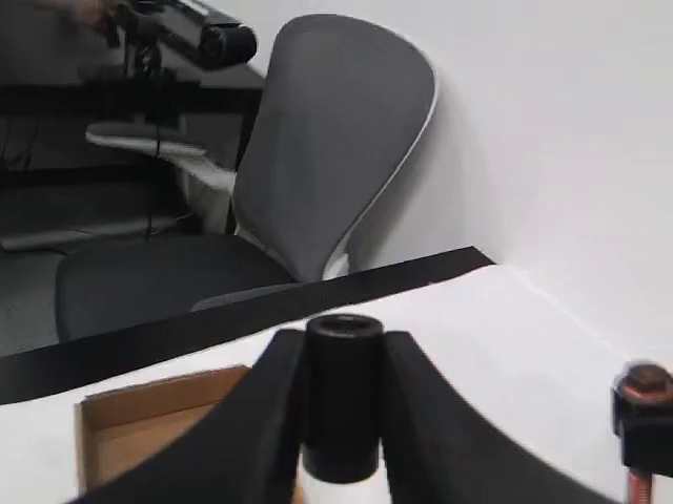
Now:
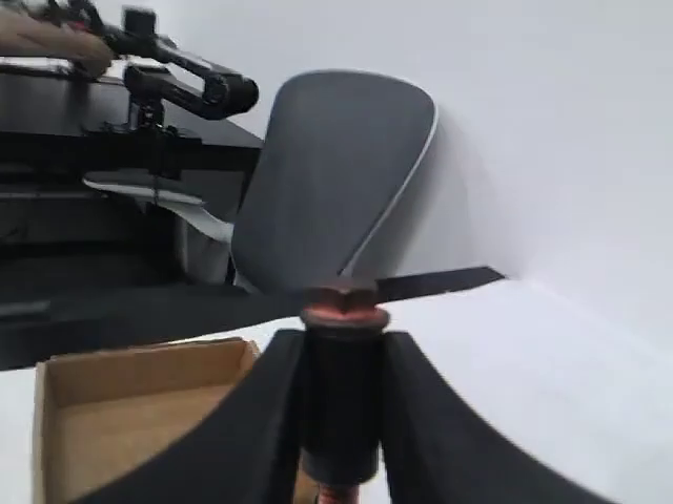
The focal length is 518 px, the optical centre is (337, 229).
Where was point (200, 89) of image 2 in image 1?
[197, 42]
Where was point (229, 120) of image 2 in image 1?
hidden
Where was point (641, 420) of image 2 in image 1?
[589, 420]
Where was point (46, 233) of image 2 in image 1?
[49, 156]
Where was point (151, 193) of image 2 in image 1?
[153, 147]
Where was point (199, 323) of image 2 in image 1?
[206, 331]
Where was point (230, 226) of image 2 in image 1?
[231, 177]
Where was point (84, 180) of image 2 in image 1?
[88, 133]
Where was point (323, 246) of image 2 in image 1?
[321, 212]
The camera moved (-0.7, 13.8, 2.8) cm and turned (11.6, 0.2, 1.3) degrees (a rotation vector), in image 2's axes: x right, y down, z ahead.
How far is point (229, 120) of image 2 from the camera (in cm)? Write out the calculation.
In image 1: hidden, so can't triangulate
Depth ~ 160.6 cm
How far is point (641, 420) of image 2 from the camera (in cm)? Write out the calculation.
In image 1: (589, 420)
Lens distortion: small
With the camera's turn undone = (589, 420) rotated by (-11.6, -0.2, -1.3) degrees = (619, 543)
Shift in y = 543 - 420 = 123 px
Pixels from centre = 543 - 229 = 314 px
Depth = (focal length * move down - pixels from centre * move ahead) / shift = (518 * 13.8 - 314 * 2.8) / 123 = (7148.4 - 879.2) / 123 = 6269.2 / 123 = 51.0 cm
